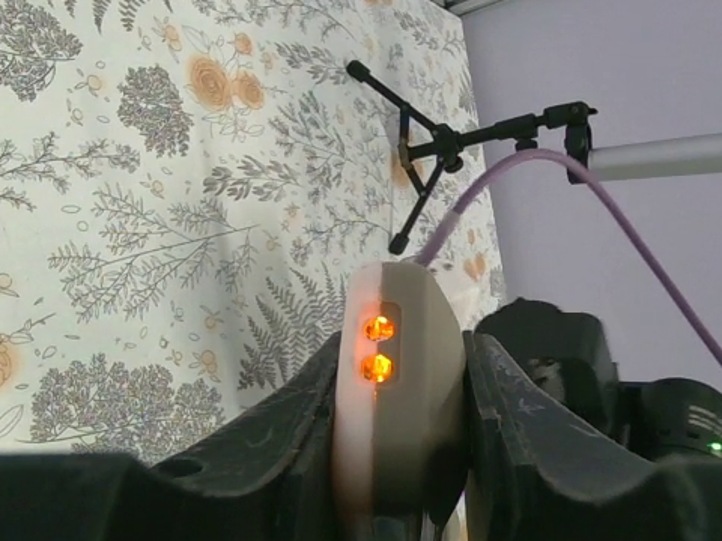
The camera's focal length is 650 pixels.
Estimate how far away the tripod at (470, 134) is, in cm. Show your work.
Physical span: about 20.6 cm
Opposite edges: (397, 152), (590, 106)
Span in the image = sqrt((590 - 397)^2 + (152 - 106)^2) = 198 px
Depth = focal length * physical span / span in the image = 650 * 20.6 / 198 = 67.6 cm
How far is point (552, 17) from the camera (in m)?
0.883
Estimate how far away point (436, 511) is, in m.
0.111
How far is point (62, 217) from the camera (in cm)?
36.2
